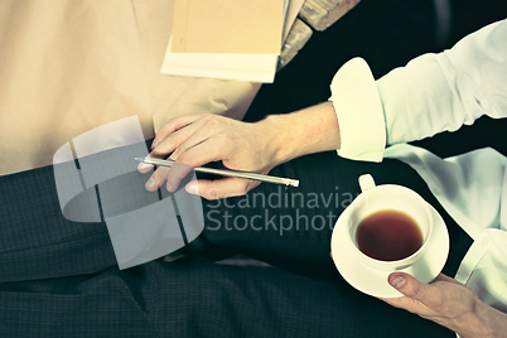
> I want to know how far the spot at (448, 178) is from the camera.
About 22.1 inches from the camera.
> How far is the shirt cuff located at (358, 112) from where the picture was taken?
20.9 inches or so.
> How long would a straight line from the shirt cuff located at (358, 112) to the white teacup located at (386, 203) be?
It comes to 4.8 inches.
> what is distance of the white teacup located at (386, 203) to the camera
18.5 inches from the camera.
